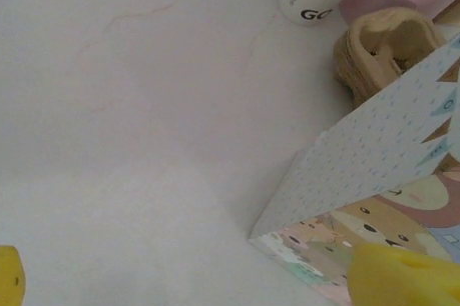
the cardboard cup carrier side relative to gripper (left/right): Right.
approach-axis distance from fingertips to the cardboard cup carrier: 0.354 m.
